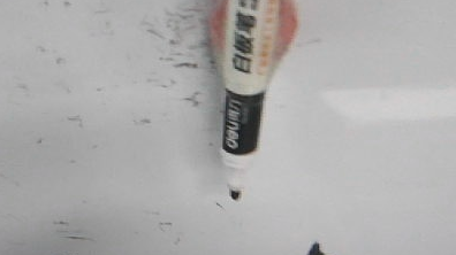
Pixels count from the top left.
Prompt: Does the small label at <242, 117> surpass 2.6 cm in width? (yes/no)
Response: No.

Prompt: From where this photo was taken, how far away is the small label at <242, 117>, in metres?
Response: Maybe 0.195 m.

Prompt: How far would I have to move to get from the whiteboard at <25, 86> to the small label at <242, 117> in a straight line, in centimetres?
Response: About 8.9 cm apart.

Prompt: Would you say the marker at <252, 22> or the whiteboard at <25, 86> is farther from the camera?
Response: The whiteboard lies farther out.

